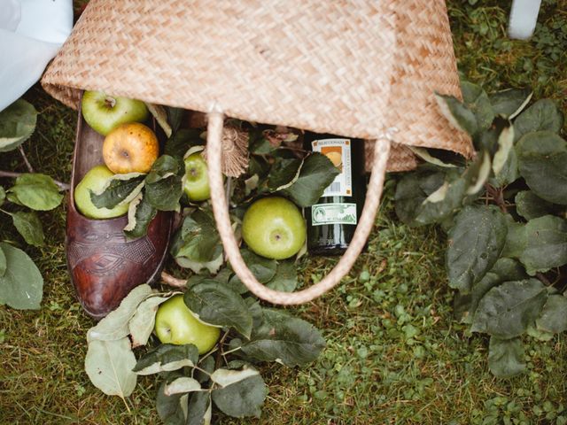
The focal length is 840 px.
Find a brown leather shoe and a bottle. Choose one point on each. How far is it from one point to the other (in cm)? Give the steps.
Brown leather shoe: at (108, 241), depth ≈ 95.4 cm
Bottle: at (337, 195), depth ≈ 95.1 cm
Gap in the image plane ≈ 26.6 cm
Depth gap = 95.4 - 95.1 = 0.3 cm
Distance = √(gap in the image plane² + depth gap²) = √(26.6² + 0.3²) = 26.6 cm
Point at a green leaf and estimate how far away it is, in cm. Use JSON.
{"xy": [474, 245], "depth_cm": 91.0}
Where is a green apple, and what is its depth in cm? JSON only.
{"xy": [111, 111], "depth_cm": 94.4}
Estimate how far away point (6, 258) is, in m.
0.98
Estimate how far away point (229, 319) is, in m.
0.92
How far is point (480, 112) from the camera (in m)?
0.88
